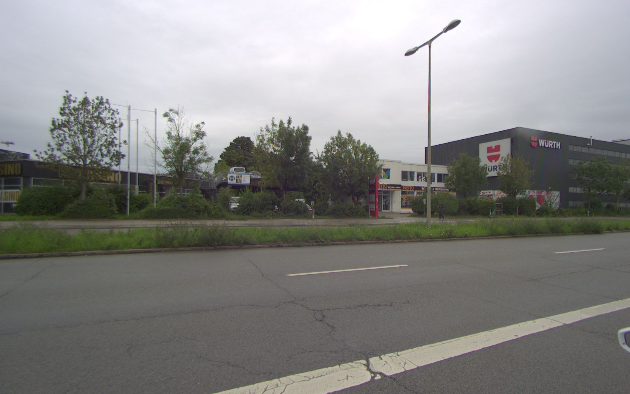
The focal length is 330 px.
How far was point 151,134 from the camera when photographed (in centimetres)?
2647

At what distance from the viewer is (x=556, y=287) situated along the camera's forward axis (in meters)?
6.17

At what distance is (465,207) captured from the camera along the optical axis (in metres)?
40.7

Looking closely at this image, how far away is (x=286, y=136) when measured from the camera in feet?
91.4

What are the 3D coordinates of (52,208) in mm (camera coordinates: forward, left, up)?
(22775, 18190, -744)

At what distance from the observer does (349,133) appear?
33901 mm

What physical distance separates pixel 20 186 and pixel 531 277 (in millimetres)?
33073

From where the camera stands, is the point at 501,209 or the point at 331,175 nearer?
the point at 331,175

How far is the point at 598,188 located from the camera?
49.7 metres

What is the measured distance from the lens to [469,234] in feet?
45.2

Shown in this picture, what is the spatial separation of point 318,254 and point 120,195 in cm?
2269

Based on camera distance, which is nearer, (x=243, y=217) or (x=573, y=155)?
(x=243, y=217)

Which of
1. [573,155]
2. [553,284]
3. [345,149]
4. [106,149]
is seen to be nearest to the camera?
[553,284]

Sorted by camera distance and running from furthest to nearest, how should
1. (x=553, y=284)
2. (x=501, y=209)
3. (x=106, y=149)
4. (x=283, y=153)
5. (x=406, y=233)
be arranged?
(x=501, y=209)
(x=283, y=153)
(x=106, y=149)
(x=406, y=233)
(x=553, y=284)

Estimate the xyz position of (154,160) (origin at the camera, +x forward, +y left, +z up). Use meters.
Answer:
(24.53, 11.97, 2.60)

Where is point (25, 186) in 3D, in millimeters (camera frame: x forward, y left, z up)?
(22551, 19795, 658)

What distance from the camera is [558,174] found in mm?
52462

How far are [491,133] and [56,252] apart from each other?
56675 millimetres

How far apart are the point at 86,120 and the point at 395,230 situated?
23345 mm

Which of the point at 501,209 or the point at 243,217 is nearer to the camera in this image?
the point at 243,217

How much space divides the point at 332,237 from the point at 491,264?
486 cm

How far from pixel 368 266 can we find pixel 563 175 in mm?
59866

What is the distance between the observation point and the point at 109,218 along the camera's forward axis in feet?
75.3
